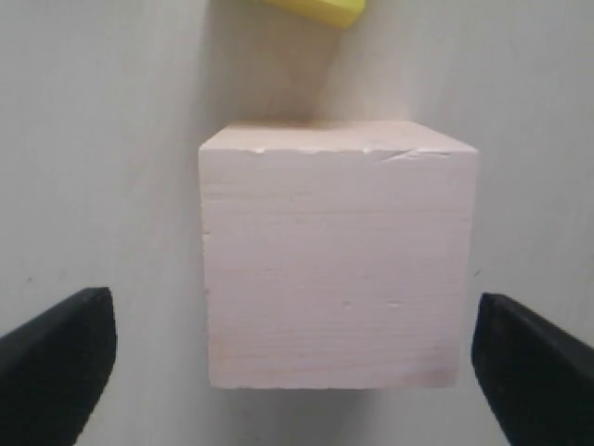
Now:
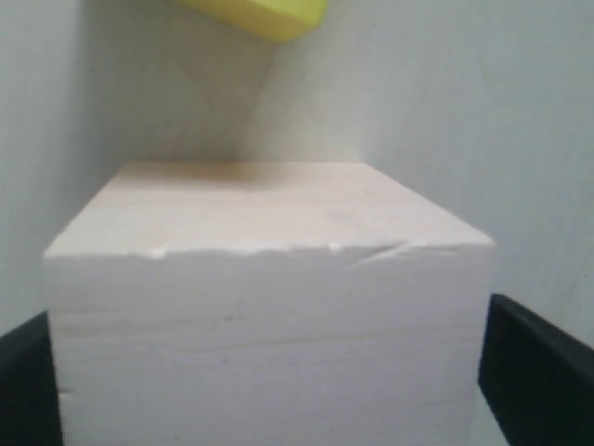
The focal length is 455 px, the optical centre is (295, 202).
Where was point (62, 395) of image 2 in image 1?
[205, 235]
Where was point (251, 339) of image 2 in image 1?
[313, 208]
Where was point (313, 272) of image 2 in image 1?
[352, 166]
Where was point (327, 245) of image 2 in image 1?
[362, 150]
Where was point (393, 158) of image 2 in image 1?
[435, 118]
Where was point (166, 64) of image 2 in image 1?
[263, 49]
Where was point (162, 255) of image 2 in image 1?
[262, 151]
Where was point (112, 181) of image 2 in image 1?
[227, 127]
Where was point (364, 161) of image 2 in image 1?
[411, 120]
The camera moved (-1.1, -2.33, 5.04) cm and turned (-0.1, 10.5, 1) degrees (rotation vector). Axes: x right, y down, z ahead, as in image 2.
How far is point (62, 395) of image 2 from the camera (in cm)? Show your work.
In image 1: (205, 235)
Lens distortion: small
With the camera's turn undone = (205, 235) rotated by (0.1, -10.5, -1) degrees = (115, 238)
Disparity in y = 238 - 395 = -157 px
Pixels from centre = 238 - 202 = 36 px
Depth = (focal length · move down - pixels from centre · move ahead) / disparity = (455 · (-2.33) - 36 · 5.04) / (-157) = (-1060.15 - 181.44) / (-157) = -1241.59 / (-157) = 7.9 cm
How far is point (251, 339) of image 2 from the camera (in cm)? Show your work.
In image 1: (313, 208)
Lens distortion: small
With the camera's turn undone = (313, 208) rotated by (0.1, -10.5, -1) degrees = (229, 208)
Disparity in y = 208 - 339 = -131 px
Pixels from centre = 208 - 202 = 6 px
Depth = (focal length · move down - pixels from centre · move ahead) / disparity = (455 · (-2.33) - 6 · 5.04) / (-131) = (-1060.15 - 30.24) / (-131) = -1090.39 / (-131) = 8.3 cm
